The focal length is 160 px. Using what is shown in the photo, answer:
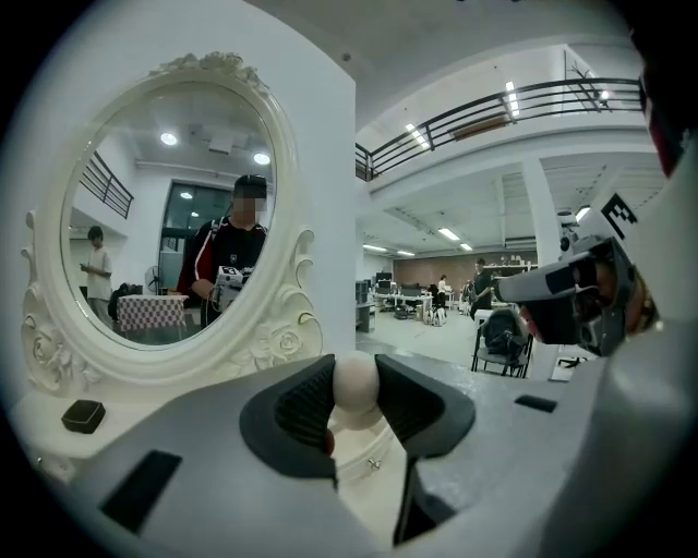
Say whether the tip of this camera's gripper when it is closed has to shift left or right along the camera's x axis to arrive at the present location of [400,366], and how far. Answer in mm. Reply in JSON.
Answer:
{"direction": "right", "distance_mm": 21}

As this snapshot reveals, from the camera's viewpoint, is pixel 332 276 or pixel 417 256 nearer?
pixel 332 276

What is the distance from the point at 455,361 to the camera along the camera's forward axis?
197.7 centimetres

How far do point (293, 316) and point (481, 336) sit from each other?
5.831 ft

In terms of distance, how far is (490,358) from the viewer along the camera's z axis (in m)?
1.011

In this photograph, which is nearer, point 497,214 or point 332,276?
point 332,276

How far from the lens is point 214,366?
8.13 inches

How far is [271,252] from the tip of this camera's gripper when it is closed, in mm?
249

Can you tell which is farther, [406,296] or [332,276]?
[406,296]

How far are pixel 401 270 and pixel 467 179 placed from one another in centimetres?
388.7

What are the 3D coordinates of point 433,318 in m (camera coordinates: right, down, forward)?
(2.295, 1.186, 4.217)

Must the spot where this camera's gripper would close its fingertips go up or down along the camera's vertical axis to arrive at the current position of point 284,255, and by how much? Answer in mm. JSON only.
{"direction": "up", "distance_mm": 92}

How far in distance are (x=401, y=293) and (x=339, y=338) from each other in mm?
5149

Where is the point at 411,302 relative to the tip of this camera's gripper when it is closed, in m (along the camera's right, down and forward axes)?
(1.985, 0.807, 5.063)

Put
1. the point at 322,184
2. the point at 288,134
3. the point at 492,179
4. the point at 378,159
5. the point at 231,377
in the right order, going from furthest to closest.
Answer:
the point at 378,159 → the point at 492,179 → the point at 322,184 → the point at 288,134 → the point at 231,377

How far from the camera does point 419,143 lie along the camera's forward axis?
2273 millimetres

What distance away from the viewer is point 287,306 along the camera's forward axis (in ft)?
0.995

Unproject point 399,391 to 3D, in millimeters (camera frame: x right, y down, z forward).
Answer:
(27, 65, 80)

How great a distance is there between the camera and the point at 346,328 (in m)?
0.452

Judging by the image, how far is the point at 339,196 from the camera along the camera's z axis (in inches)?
17.29

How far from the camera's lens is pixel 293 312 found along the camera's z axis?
0.314 meters

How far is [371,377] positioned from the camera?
0.313 feet

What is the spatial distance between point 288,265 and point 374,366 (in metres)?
0.255

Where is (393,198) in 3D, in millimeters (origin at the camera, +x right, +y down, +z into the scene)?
(694, -1280, 2515)

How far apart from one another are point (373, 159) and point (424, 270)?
393.2cm

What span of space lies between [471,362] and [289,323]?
8.767 ft

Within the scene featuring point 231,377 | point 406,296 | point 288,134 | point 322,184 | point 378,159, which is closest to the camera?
point 231,377
